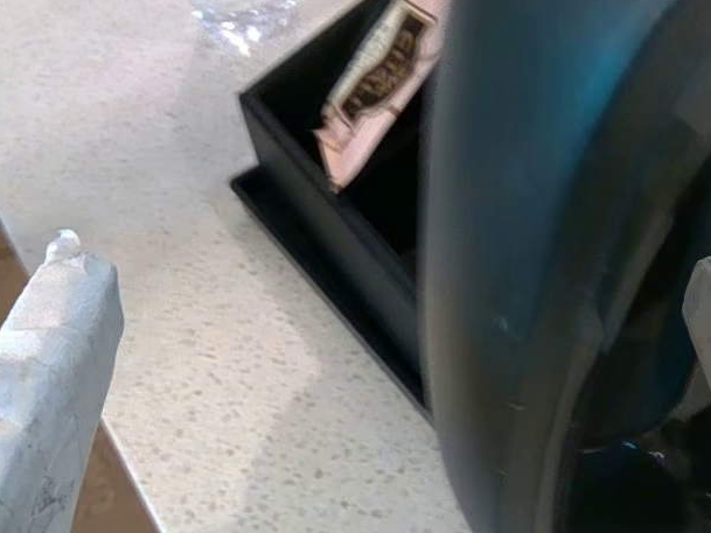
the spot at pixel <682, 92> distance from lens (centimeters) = 6.5
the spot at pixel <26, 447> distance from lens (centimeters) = 8.0
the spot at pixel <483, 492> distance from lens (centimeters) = 10.8
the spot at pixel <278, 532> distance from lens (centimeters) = 26.7
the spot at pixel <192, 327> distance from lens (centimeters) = 33.7
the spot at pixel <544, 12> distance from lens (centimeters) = 6.7
